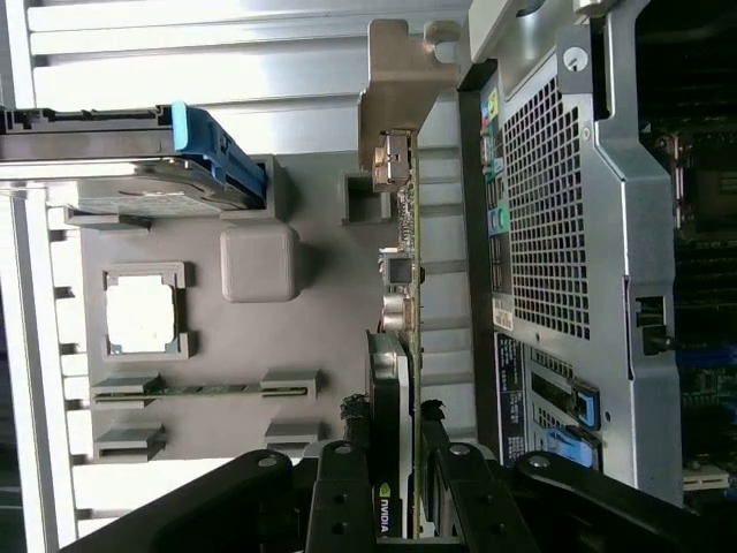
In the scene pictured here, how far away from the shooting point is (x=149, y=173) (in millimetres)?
168

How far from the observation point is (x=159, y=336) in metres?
0.296

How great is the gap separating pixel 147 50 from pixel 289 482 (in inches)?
12.76

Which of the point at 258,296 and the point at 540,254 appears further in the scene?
the point at 540,254

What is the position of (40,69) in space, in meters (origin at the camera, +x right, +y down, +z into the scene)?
(-0.225, -0.147, 0.309)

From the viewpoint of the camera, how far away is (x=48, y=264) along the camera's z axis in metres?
0.314

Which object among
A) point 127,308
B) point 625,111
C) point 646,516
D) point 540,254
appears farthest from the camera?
point 127,308

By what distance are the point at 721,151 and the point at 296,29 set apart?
298 millimetres

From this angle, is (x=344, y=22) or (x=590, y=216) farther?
(x=344, y=22)

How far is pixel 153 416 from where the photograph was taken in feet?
1.023

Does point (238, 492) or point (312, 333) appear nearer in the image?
point (238, 492)

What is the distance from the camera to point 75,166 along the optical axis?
16.2 centimetres

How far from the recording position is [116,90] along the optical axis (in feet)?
1.021

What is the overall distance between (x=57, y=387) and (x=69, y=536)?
0.109 m

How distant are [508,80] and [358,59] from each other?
112 millimetres

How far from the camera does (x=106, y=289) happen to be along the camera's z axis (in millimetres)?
296

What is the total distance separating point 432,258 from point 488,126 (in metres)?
0.094

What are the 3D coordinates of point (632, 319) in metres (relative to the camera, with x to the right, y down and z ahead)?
(0.090, 0.013, 0.152)

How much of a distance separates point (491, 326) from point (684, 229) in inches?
5.68

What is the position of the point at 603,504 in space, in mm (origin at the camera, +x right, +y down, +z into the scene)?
(45, 42, 86)

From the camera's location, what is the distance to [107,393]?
287mm

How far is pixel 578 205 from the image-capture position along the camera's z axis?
0.593 feet

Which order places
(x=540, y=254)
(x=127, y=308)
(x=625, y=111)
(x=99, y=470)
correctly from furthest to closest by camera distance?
(x=99, y=470)
(x=127, y=308)
(x=540, y=254)
(x=625, y=111)
